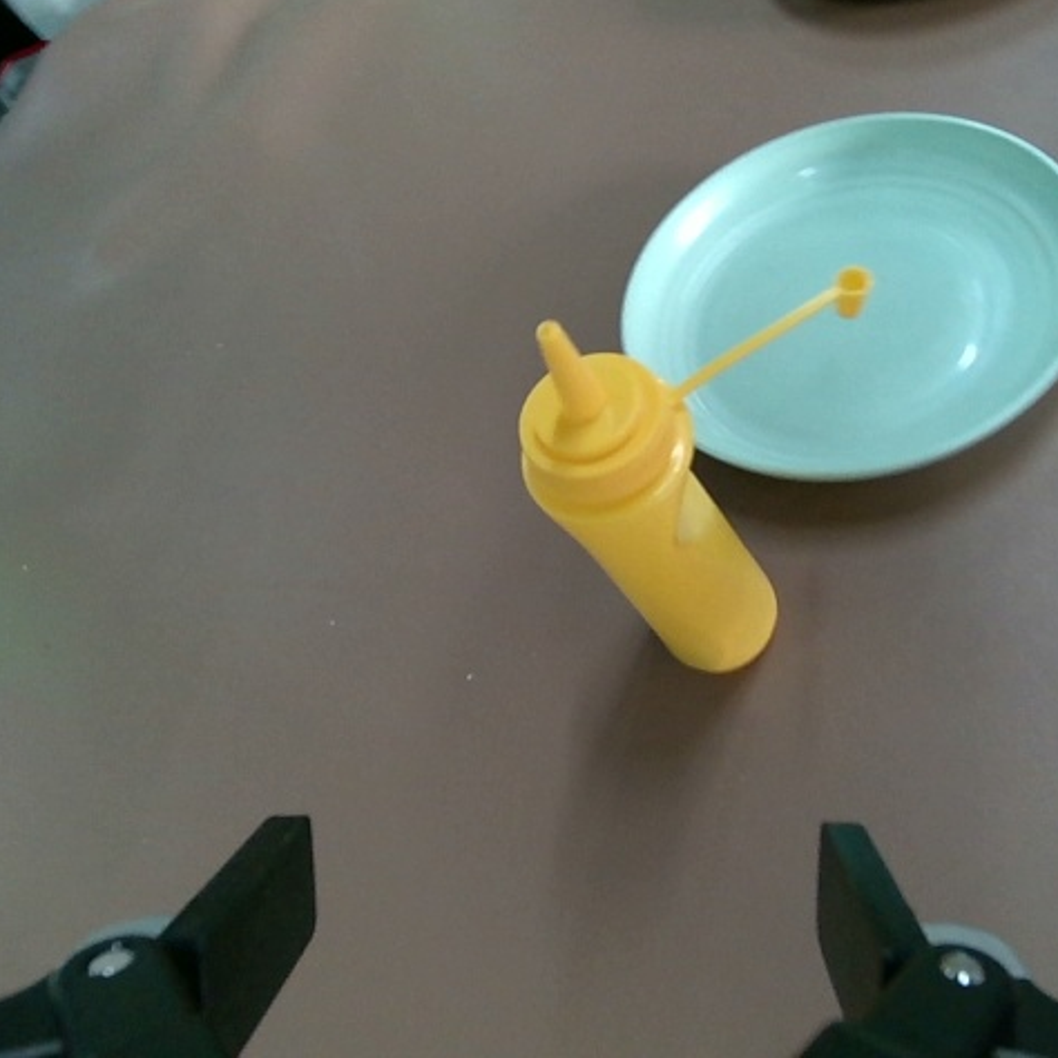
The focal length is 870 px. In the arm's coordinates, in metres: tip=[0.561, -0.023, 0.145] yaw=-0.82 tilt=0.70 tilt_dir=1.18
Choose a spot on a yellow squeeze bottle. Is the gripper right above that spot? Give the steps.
Yellow squeeze bottle: at (608, 434)
Where the gripper would land: (743, 907)
Gap right in the image ≈ 0.009 m (measured parallel to the ground, though from here the point appears left of the landing spot)
Gap up in the image ≈ 0.089 m
Image right, in the arm's axes = (cos(yaw), sin(yaw)) = (cos(-0.82), sin(-0.82)) = (0.682, -0.731)
Image up, in the arm's axes = (-sin(yaw), cos(yaw)) = (0.731, 0.682)
Move = gap right × image right + gap up × image up = 0.009 × (0.682, -0.731) + 0.089 × (0.731, 0.682) = (0.071, 0.054) m
Target = tip + move = (0.561, -0.023) + (0.071, 0.054) = (0.632, 0.031) m
Distance to move = √(0.071² + 0.054²) = 0.089 m
Lined up (within 0.02 m)? 0.089 ≥ 0.02, so no
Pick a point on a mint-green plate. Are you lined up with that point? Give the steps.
Mint-green plate: at (974, 233)
Where the gripper would land: (743, 907)
Gap right in the image ≈ 0.126 m
Gap up in the image ≈ 0.264 m
Image right, in the arm's axes = (cos(yaw), sin(yaw)) = (cos(-0.82), sin(-0.82)) = (0.682, -0.731)
Image up, in the arm's axes = (-sin(yaw), cos(yaw)) = (0.731, 0.682)
Move = gap right × image right + gap up × image up = 0.126 × (0.682, -0.731) + 0.264 × (0.731, 0.682) = (0.279, 0.088) m
Target = tip + move = (0.561, -0.023) + (0.279, 0.088) = (0.840, 0.065) m
Distance to move = √(0.279² + 0.088²) = 0.293 m
Lined up (within 0.02 m)? 0.293 ≥ 0.02, so no
